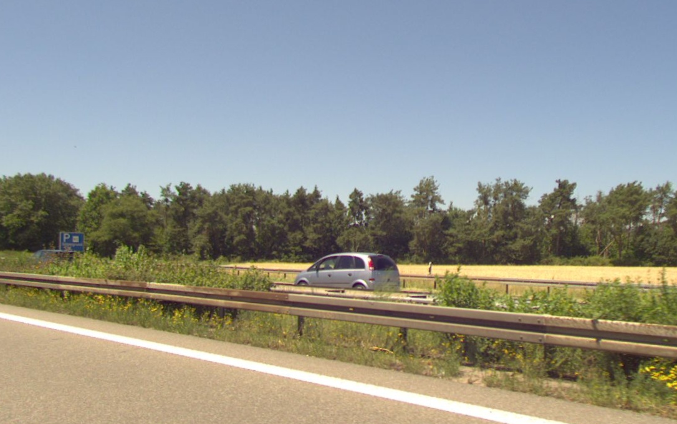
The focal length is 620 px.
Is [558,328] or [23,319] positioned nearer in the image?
[558,328]

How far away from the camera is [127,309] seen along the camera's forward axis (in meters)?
12.8

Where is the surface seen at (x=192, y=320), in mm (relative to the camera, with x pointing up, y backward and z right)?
(-1975, -11674, -2718)

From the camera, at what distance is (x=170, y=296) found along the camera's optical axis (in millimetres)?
11299

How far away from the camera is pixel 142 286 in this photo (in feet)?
38.9

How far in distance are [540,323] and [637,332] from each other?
957mm

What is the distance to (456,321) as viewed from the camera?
719 cm

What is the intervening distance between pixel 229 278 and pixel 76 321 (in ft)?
10.1

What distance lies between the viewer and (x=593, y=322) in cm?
606

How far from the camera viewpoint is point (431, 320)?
7438 mm

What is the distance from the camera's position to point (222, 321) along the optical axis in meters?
12.3

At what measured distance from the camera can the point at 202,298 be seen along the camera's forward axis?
10625 millimetres

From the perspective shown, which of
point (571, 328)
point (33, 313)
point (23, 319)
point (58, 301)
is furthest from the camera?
point (58, 301)

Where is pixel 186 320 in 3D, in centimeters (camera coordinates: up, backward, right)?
(-192, -1142, -278)

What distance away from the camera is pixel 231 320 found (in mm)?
12446

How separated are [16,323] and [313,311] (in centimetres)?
627

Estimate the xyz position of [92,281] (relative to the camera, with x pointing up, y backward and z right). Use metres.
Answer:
(-1.45, -13.35, -5.22)

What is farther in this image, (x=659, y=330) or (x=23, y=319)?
(x=23, y=319)

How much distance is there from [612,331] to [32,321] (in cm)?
1028

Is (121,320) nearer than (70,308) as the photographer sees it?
Yes

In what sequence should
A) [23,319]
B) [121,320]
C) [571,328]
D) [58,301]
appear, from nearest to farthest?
[571,328], [121,320], [23,319], [58,301]

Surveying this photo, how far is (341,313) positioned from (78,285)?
26.3ft

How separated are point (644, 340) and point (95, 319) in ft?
32.9
